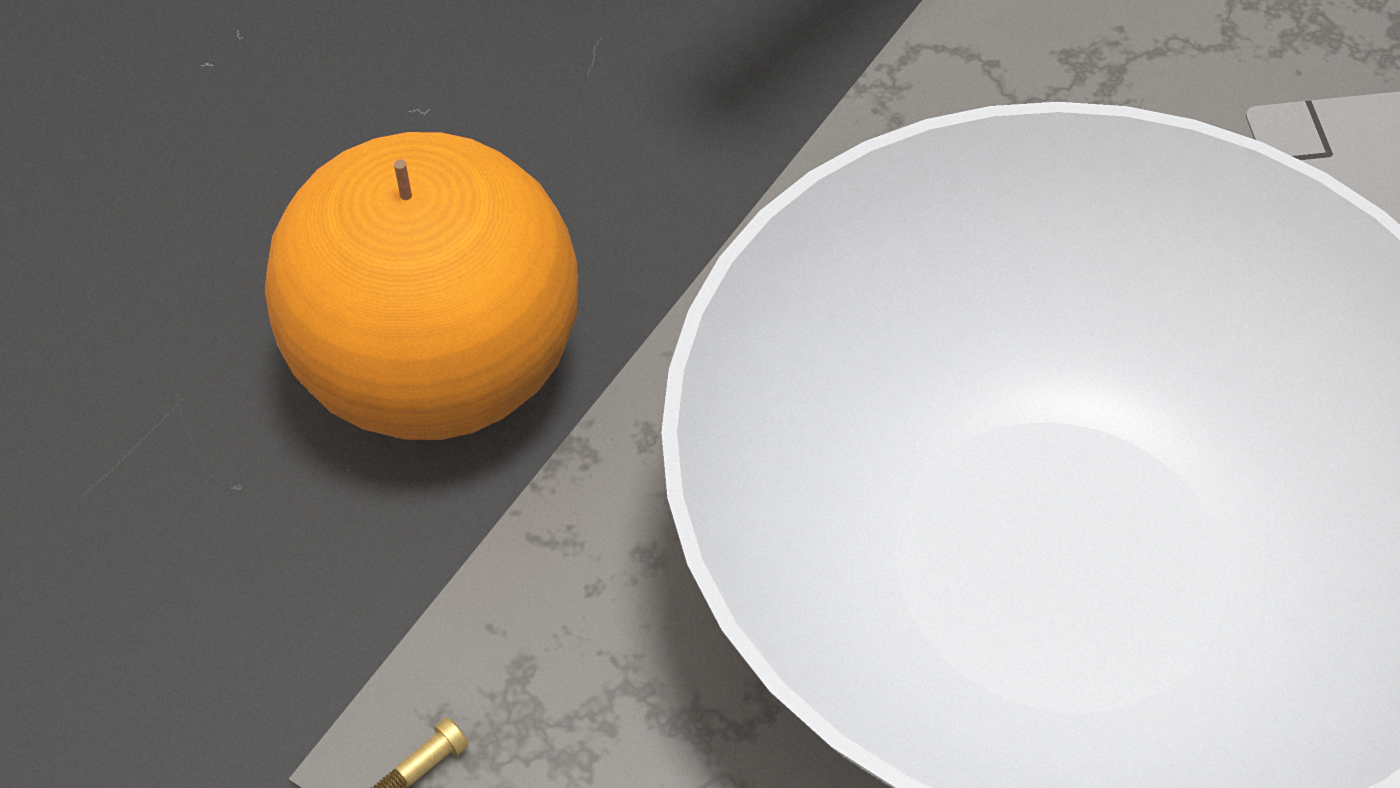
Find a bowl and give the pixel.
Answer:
(1057, 456)

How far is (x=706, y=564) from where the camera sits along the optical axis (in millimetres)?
371

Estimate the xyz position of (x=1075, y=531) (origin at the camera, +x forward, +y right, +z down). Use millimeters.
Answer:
(432, 83, 30)

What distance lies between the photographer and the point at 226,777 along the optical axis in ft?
1.333

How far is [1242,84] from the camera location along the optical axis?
511 millimetres

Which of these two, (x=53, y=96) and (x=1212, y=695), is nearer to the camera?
(x=1212, y=695)

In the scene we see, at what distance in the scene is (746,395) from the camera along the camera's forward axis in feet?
1.369

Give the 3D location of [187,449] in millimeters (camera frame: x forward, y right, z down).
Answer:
(450, -118, 13)

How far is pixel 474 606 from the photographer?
427 millimetres

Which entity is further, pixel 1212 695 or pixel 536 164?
pixel 536 164

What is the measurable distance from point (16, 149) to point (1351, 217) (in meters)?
0.324

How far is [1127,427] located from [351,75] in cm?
22.0

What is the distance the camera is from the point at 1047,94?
50.9 cm

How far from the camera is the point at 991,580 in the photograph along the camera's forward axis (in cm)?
42.6

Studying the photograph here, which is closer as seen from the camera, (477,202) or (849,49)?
(477,202)

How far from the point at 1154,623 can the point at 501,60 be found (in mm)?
225

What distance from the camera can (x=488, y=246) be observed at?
0.409 m

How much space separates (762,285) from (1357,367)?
13.0cm
